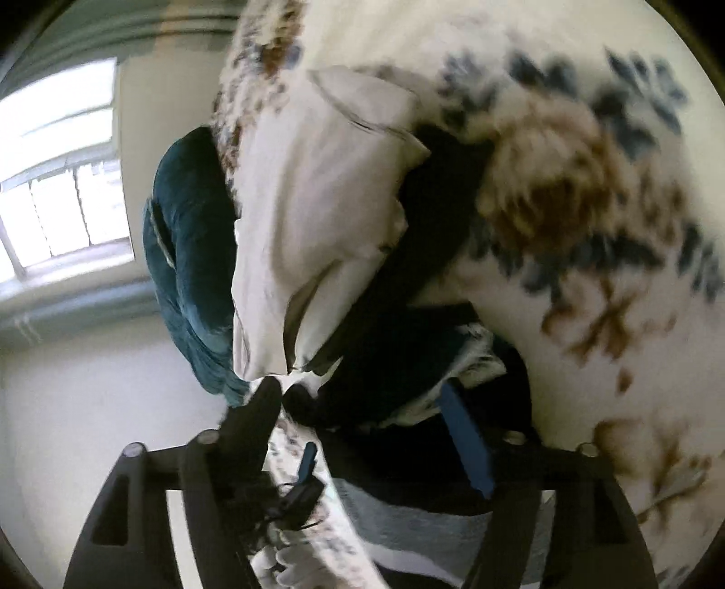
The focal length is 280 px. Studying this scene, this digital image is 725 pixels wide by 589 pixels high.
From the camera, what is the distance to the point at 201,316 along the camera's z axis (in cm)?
54.7

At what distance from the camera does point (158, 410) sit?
5.080ft

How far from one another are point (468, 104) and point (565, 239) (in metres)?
0.119

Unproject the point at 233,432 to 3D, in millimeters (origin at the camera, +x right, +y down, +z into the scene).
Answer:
(-38, 36, 69)

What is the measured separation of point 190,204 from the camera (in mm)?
570

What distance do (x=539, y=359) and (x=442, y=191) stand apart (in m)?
0.132

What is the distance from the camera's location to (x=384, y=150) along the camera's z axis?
14.0 centimetres

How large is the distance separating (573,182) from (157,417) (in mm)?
2319

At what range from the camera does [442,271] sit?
20.3 centimetres

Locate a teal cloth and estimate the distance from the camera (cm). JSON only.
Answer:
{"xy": [190, 254], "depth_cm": 54.5}

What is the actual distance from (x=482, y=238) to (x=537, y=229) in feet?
0.138

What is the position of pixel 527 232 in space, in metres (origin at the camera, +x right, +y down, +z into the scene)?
(0.103, -0.047, 0.147)

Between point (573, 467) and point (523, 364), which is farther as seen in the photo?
point (523, 364)

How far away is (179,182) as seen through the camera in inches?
23.21

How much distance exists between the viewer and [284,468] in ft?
2.338

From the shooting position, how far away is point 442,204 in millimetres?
180

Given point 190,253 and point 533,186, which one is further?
point 190,253

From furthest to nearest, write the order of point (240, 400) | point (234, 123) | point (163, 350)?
point (163, 350), point (240, 400), point (234, 123)
